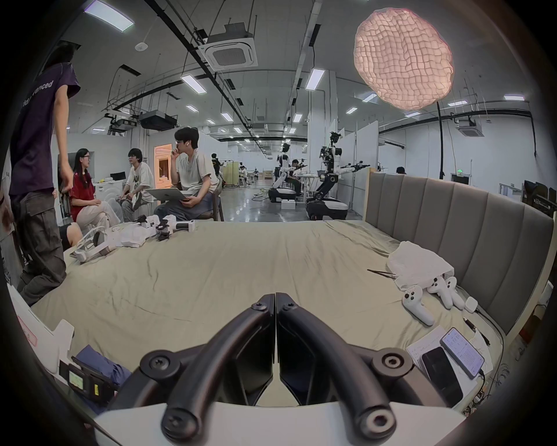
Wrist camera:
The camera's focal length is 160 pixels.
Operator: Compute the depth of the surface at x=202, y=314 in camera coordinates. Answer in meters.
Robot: Looks like 0.330 m.
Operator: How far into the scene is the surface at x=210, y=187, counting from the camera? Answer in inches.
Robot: Roughly 57.0 in.
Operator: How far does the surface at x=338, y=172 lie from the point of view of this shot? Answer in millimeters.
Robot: Depth: 2426 mm.
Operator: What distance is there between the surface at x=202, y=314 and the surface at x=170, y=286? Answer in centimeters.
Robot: My estimate is 16.6 cm.
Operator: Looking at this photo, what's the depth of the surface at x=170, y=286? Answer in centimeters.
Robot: Close to 40.6 cm.
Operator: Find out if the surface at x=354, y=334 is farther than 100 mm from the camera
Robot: Yep.
